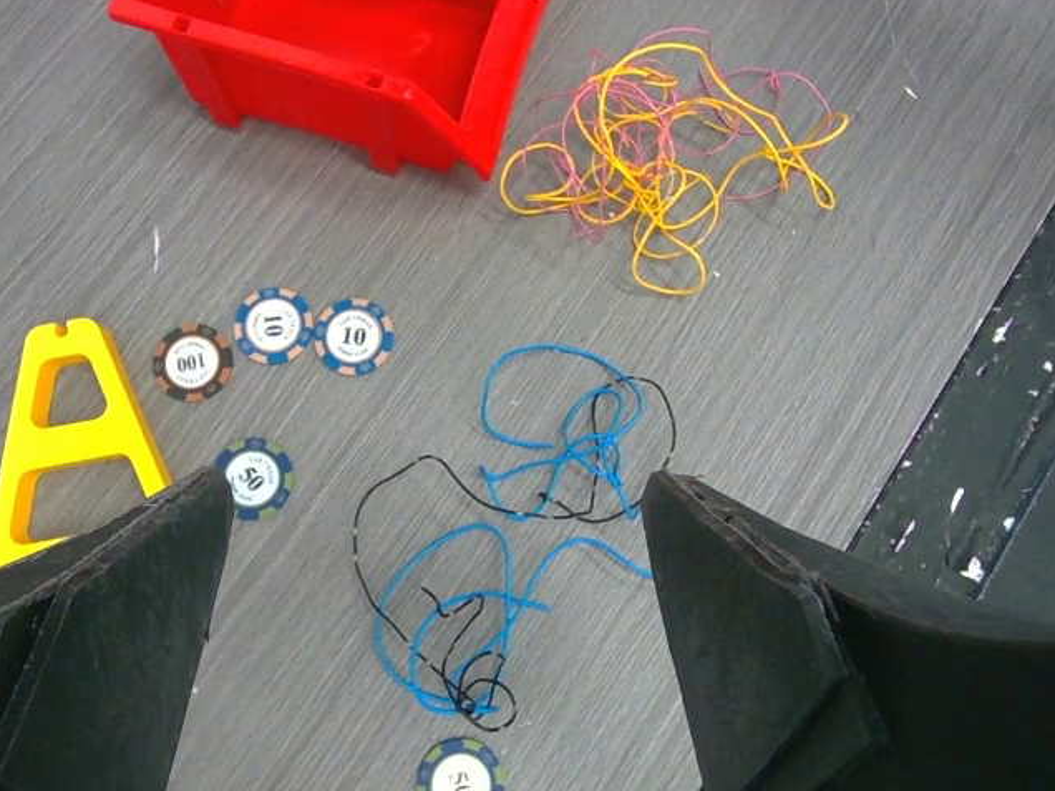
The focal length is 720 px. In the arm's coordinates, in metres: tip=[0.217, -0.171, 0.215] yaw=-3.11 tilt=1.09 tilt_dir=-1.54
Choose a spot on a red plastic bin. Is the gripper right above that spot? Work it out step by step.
Red plastic bin: at (365, 98)
Where the gripper would land: (454, 523)
Error right in the image ~ -0.038 m
Error up in the image ~ 0.183 m
Image right, in the arm's axes = (cos(yaw), sin(yaw)) = (cos(-3.11), sin(-3.11)) = (-1.000, -0.032)
Image up, in the arm's axes = (-sin(yaw), cos(yaw)) = (0.032, -1.000)
Move = error right * image right + error up * image up = -0.038 * (-1.000, -0.032) + 0.183 * (0.032, -1.000) = (0.044, -0.182) m
Target = tip + move = (0.217, -0.171) + (0.044, -0.182) = (0.261, -0.353) m
Distance to move = sqrt(0.044**2 + (-0.182)**2) = 0.187 m
Lined up (within 0.02 m)? 0.187 >= 0.02, so no
